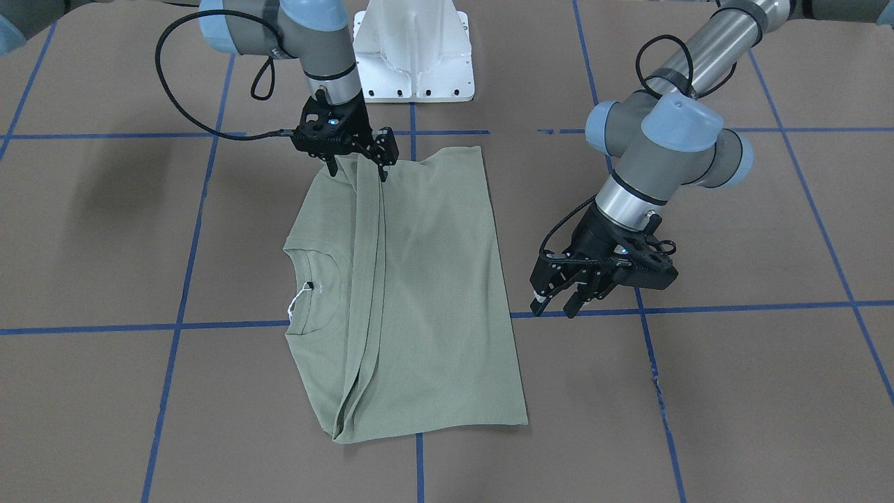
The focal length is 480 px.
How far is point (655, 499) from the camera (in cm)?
72.6
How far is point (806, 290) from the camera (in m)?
0.888
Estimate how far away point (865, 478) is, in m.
0.753
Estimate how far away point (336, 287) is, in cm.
84.7
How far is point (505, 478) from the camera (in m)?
0.733
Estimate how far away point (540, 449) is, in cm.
75.4
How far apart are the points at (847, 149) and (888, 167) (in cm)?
8.5
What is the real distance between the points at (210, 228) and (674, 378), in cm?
86.1
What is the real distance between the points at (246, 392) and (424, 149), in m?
0.557
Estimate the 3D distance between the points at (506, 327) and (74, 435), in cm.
69.2
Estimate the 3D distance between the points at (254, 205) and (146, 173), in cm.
22.1
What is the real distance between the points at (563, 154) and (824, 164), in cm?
55.5
